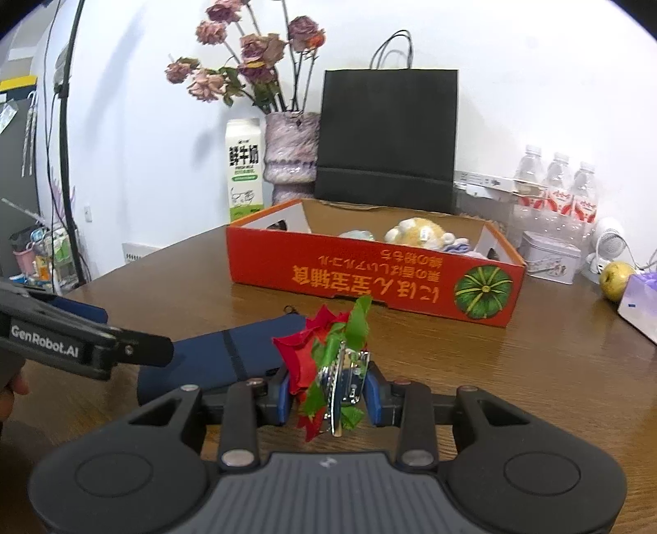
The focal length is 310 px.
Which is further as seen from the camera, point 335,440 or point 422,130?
point 422,130

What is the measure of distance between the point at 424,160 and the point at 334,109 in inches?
7.52

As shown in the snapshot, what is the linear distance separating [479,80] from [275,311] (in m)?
0.586

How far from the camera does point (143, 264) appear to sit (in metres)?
0.432

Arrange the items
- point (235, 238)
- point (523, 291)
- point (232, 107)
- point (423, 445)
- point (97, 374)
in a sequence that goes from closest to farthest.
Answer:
point (423, 445), point (97, 374), point (235, 238), point (523, 291), point (232, 107)

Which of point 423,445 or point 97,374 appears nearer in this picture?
point 423,445

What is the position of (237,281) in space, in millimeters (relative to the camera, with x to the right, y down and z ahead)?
(-113, -18, 365)

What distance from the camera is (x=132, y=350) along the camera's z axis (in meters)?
0.132

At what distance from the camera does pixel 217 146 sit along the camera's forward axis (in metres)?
0.743

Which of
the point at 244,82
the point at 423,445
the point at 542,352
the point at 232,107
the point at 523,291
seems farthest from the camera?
the point at 232,107

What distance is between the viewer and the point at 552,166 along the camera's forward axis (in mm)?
440

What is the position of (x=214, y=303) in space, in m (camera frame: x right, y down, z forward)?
(-0.127, 0.008, 0.322)

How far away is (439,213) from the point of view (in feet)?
1.537

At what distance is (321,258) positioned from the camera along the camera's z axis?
0.315 metres

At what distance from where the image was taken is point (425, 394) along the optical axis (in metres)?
0.088

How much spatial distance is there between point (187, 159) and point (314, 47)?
61.5 centimetres

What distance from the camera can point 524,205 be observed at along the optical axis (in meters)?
0.462

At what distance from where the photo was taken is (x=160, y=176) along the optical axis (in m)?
0.871

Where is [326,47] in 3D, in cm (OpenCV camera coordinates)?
(-0.7, -56.7, 52.4)

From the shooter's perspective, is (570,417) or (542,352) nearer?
(570,417)

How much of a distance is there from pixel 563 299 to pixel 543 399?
0.827 feet

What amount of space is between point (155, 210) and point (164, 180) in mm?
128

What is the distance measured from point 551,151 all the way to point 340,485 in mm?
673
